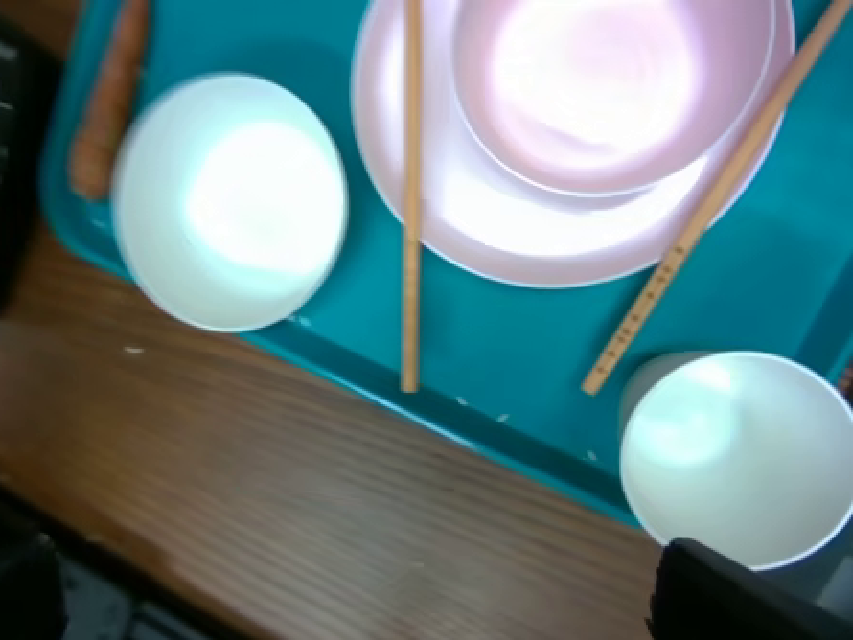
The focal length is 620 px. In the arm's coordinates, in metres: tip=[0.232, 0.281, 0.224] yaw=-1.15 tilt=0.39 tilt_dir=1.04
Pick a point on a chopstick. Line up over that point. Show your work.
Chopstick: pixel (735, 169)
Going straight down, the gripper lands at: (464, 362)
Offset right in the picture: about 0.109 m
Offset up in the picture: about 0.088 m
Picture right, in the arm's axes = (cos(yaw), sin(yaw)) = (cos(-1.15), sin(-1.15)) = (0.408, -0.913)
Picture up, in the arm's axes = (-sin(yaw), cos(yaw)) = (0.913, 0.408)
Move = offset right * picture right + offset up * picture up = 0.109 * (0.408, -0.913) + 0.088 * (0.913, 0.408) = (0.125, -0.064) m
Goal = tip + move = (0.232, 0.281) + (0.125, -0.064) = (0.357, 0.217) m
Length of the move = sqrt(0.125^2 + (-0.064)^2) = 0.140 m
Lined up to begin with (within 0.02 m)? 0.140 >= 0.02, so no
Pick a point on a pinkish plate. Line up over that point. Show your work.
Pinkish plate: pixel (535, 238)
Going straight down, the gripper lands at: (464, 362)
Offset right in the picture: about 0.033 m
Offset up in the picture: about 0.062 m
Picture right, in the arm's axes = (cos(yaw), sin(yaw)) = (cos(-1.15), sin(-1.15)) = (0.408, -0.913)
Picture up, in the arm's axes = (-sin(yaw), cos(yaw)) = (0.913, 0.408)
Move = offset right * picture right + offset up * picture up = 0.033 * (0.408, -0.913) + 0.062 * (0.913, 0.408) = (0.070, -0.005) m
Goal = tip + move = (0.232, 0.281) + (0.070, -0.005) = (0.302, 0.276) m
Length of the move = sqrt(0.070^2 + (-0.005)^2) = 0.070 m
Lined up to begin with (within 0.02 m)? 0.070 >= 0.02, so no
